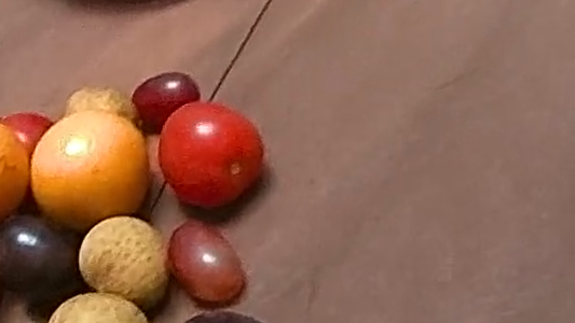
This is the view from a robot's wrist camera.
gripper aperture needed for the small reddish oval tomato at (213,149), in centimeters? Somewhere near 3.2 centimeters.
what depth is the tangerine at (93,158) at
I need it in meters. Depth: 0.184 meters.
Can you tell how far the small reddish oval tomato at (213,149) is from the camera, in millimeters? I'd say 188 millimeters.
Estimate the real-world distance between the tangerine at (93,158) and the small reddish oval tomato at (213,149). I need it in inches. approx 1.4 inches
